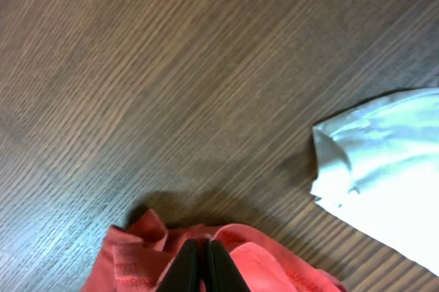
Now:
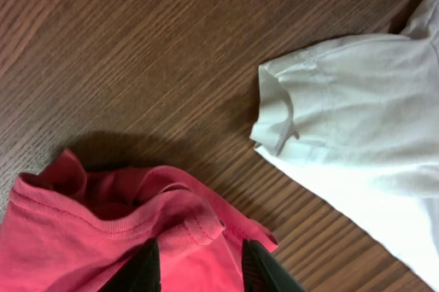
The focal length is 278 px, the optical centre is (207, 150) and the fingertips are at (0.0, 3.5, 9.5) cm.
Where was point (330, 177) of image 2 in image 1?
[396, 224]
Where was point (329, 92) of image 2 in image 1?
[385, 147]
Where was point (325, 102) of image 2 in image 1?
[383, 156]
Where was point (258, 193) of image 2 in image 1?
[323, 243]
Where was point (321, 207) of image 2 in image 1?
[391, 255]
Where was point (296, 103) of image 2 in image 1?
[353, 159]
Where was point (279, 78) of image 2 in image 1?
[334, 137]
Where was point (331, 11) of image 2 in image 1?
[378, 71]
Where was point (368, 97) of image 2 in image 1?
[428, 147]
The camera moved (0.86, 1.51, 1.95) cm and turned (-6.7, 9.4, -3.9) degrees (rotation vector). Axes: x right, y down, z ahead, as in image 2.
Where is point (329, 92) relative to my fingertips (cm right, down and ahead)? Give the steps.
Same point in image 1: (385, 147)
Lens distortion: small
With the camera's turn undone = (385, 147) rotated by (6.7, -9.4, 3.9) degrees = (328, 126)
Disparity in y = 126 - 92 = 34 px
Pixels from centre = 126 - 150 = -24 px
Depth = (focal length × move down - pixels from centre × move ahead) / disparity = (278 × 1.51 - (-24) × 1.95) / 34 = (419.78 - (-46.8)) / 34 = 466.58 / 34 = 13.7 cm
Right of the camera = (x - centre x) × depth / focal length = (329 - 207) × 13.7 / 278 = 6.0 cm
Down from the camera = (y - centre y) × depth / focal length = (92 - 150) × 13.7 / 278 = -2.9 cm
Offset = (right, down, depth) - fingertips = (6.0, -2.9, 13.7) - (0.0, 3.5, 9.5) = (6.0, -6.4, 4.2) cm
Between the fingers? no
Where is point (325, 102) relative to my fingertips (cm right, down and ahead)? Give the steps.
Same point in image 1: (383, 156)
Lens distortion: small
With the camera's turn undone = (383, 156) rotated by (6.7, -9.4, 3.9) degrees = (325, 134)
Disparity in y = 134 - 102 = 32 px
Pixels from centre = 134 - 150 = -16 px
Depth = (focal length × move down - pixels from centre × move ahead) / disparity = (278 × 1.51 - (-16) × 1.95) / 32 = (419.78 - (-31.2)) / 32 = 450.98 / 32 = 14.1 cm
Right of the camera = (x - centre x) × depth / focal length = (325 - 207) × 14.1 / 278 = 6.0 cm
Down from the camera = (y - centre y) × depth / focal length = (102 - 150) × 14.1 / 278 = -2.4 cm
Offset = (right, down, depth) - fingertips = (6.0, -2.4, 14.1) - (0.0, 3.5, 9.5) = (6.0, -5.9, 4.6) cm
Between the fingers? no
